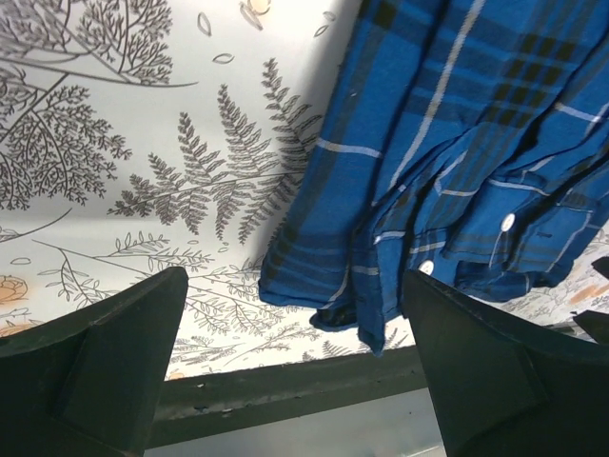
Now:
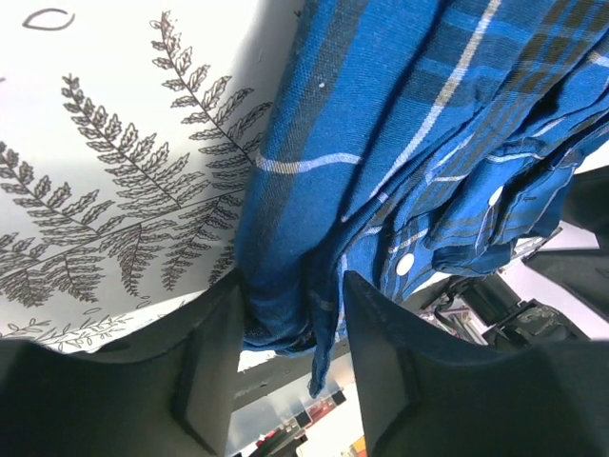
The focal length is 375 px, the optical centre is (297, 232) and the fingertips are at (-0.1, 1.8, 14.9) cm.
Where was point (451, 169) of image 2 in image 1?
[456, 183]
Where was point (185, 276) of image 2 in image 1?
[253, 234]
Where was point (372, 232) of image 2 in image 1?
[397, 236]
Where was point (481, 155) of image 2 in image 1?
[481, 175]
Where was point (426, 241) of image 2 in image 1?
[443, 251]
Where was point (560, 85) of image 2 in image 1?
[538, 125]
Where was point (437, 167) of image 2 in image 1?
[443, 176]
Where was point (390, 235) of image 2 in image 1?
[411, 238]
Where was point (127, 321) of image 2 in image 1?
[210, 261]
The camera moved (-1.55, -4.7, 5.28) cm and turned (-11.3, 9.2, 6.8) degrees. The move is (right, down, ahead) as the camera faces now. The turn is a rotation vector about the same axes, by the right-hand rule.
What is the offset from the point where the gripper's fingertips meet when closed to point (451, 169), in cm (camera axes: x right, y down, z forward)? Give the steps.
Same point in image 1: (456, 183)
Lens distortion: small
With the camera's turn undone = (456, 183) rotated by (11.3, -9.2, -6.8) degrees = (384, 94)
Parallax in y = 94 − 169 = -75 px
Pixels from centre = 94 − 232 = -138 px
Depth = (focal length × move down − pixels from centre × move ahead) ÷ parallax = (375 × (-4.7) − (-138) × 5.28) ÷ (-75) = (-1762.5 − (-728.64)) ÷ (-75) = -1033.86 ÷ (-75) = 13.8 cm
Right of the camera = (x − centre x) × depth ÷ focal length = (451 − 297) × 13.8 ÷ 375 = 5.7 cm
Down from the camera = (y − centre y) × depth ÷ focal length = (169 − 232) × 13.8 ÷ 375 = -2.3 cm
From the fingertips = (right, down, depth) − fingertips = (5.7, -2.3, 13.8) − (-0.1, 1.8, 14.9) = (5.8, -4.1, -1.1) cm
Between the fingers? no
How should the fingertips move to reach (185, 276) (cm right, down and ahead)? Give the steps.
Same point in image 1: (253, 234)
Lens distortion: small
With the camera's turn undone = (253, 234) rotated by (11.3, -9.2, -6.8) degrees = (185, 167)
Parallax in y = 167 − 276 = -109 px
Pixels from centre = 167 − 232 = -65 px
Depth = (focal length × move down − pixels from centre × move ahead) ÷ parallax = (375 × (-4.7) − (-65) × 5.28) ÷ (-109) = (-1762.5 − (-343.2)) ÷ (-109) = -1419.3 ÷ (-109) = 13.0 cm
Right of the camera = (x − centre x) × depth ÷ focal length = (185 − 297) × 13.0 ÷ 375 = -3.9 cm
Down from the camera = (y − centre y) × depth ÷ focal length = (276 − 232) × 13.0 ÷ 375 = 1.5 cm
From the fingertips = (right, down, depth) − fingertips = (-3.9, 1.5, 13.0) − (-0.1, 1.8, 14.9) = (-3.8, -0.3, -1.9) cm
Between the fingers? maybe
